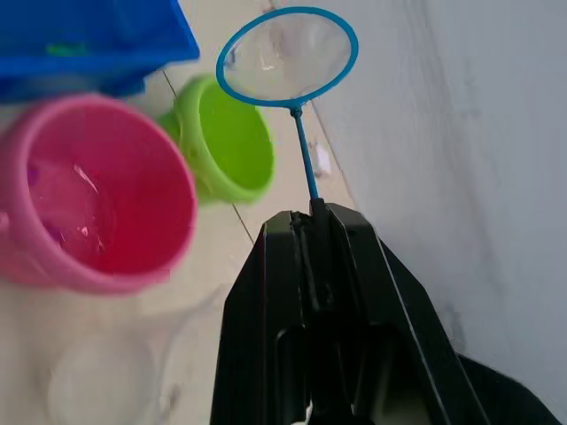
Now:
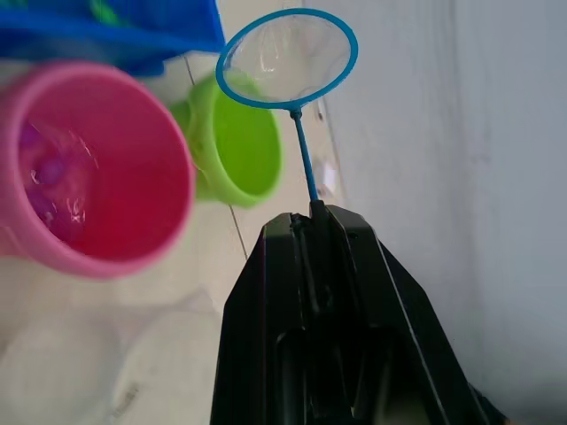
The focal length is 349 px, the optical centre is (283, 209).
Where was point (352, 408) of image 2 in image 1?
on the gripper
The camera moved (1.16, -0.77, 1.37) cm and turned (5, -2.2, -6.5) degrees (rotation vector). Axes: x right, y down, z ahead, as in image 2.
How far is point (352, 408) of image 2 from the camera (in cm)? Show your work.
In image 1: it moves with the camera, so can't triangulate
Depth by eye ~ 6.3 cm
